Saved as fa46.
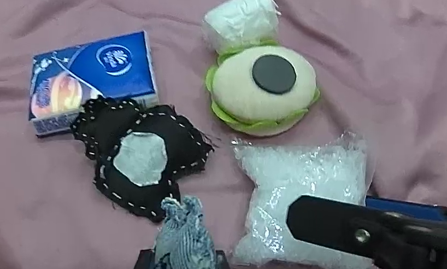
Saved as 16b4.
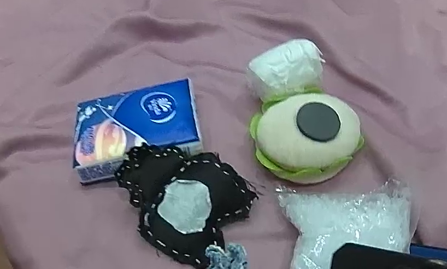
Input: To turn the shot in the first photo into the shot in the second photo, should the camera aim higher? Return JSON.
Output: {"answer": "yes"}
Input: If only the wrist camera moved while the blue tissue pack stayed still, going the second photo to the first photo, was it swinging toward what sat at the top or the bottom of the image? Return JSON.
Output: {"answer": "the bottom"}
